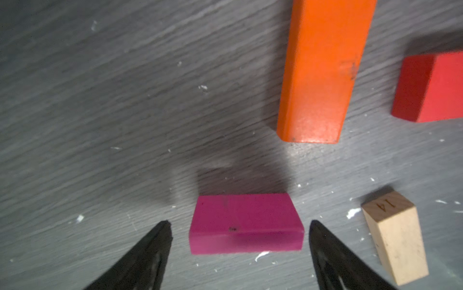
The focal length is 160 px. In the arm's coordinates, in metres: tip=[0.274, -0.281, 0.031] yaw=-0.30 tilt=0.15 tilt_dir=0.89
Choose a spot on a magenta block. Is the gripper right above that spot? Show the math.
Magenta block: at (245, 222)
Where the gripper would land: (235, 230)
Gap right in the image ≈ 0.005 m
Gap up in the image ≈ 0.010 m
Image right, in the arm's axes = (cos(yaw), sin(yaw)) = (cos(-0.30), sin(-0.30)) = (0.955, -0.296)
Image up, in the arm's axes = (-sin(yaw), cos(yaw)) = (0.296, 0.955)
Move = gap right · image right + gap up · image up = 0.005 · (0.955, -0.296) + 0.010 · (0.296, 0.955) = (0.008, 0.008) m
Target = tip + move = (0.274, -0.281) + (0.008, 0.008) = (0.282, -0.273) m
Length of the move = √(0.008² + 0.008²) = 0.011 m
Lined up (within 0.02 m)? 0.011 < 0.02, so yes
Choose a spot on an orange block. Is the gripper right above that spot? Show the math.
Orange block: at (330, 24)
Where the gripper would land: (235, 230)
Gap right in the image ≈ 0.037 m
Gap up in the image ≈ 0.097 m
Image right, in the arm's axes = (cos(yaw), sin(yaw)) = (cos(-0.30), sin(-0.30)) = (0.955, -0.296)
Image up, in the arm's axes = (-sin(yaw), cos(yaw)) = (0.296, 0.955)
Move = gap right · image right + gap up · image up = 0.037 · (0.955, -0.296) + 0.097 · (0.296, 0.955) = (0.064, 0.082) m
Target = tip + move = (0.274, -0.281) + (0.064, 0.082) = (0.338, -0.199) m
Length of the move = √(0.064² + 0.082²) = 0.104 m
Lined up (within 0.02 m)? 0.104 ≥ 0.02, so no
